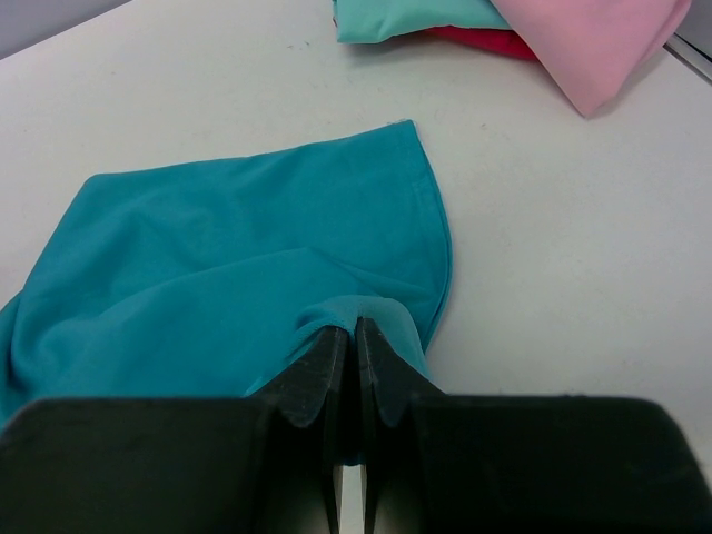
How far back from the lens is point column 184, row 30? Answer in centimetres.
44.0 cm

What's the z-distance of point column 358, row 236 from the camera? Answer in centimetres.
33.4 cm

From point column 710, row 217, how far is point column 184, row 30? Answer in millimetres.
494 mm

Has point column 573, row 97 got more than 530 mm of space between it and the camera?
Nope

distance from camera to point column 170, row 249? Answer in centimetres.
33.8 cm

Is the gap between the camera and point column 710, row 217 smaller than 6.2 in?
Nope

